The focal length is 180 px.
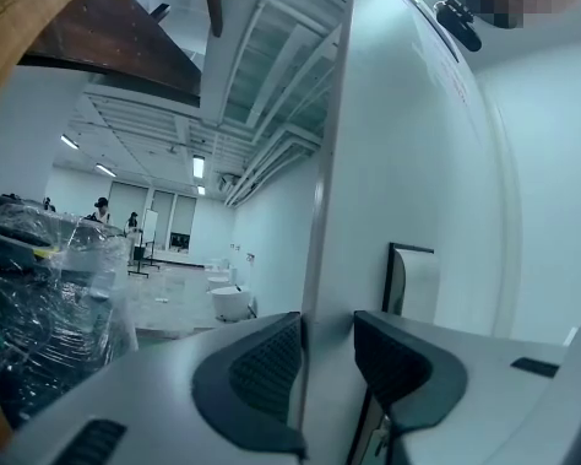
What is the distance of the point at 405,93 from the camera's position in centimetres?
12.8

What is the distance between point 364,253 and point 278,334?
0.072 metres

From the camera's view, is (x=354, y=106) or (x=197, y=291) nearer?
(x=354, y=106)

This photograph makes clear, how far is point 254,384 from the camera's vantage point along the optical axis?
2.78 inches

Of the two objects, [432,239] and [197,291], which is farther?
[197,291]

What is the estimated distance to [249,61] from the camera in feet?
4.162

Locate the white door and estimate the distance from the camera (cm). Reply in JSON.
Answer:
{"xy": [347, 145], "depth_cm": 9.8}

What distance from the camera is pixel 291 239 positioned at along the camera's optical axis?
2376 mm

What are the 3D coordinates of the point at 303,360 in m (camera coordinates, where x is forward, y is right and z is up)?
(0.108, 0.005, -0.083)

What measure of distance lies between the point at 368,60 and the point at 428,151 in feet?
0.333

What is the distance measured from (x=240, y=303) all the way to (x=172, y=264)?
2.944 m

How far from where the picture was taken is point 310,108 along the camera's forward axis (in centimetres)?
165.3

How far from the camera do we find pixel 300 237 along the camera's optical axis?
2.192 meters

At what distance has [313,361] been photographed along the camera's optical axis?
4.06 inches

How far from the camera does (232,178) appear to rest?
3.893m

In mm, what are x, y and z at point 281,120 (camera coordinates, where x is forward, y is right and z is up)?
(1903, -142, 1248)

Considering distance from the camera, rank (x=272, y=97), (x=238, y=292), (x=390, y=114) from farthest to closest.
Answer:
(x=238, y=292) → (x=272, y=97) → (x=390, y=114)

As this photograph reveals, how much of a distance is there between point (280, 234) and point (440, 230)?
2523mm
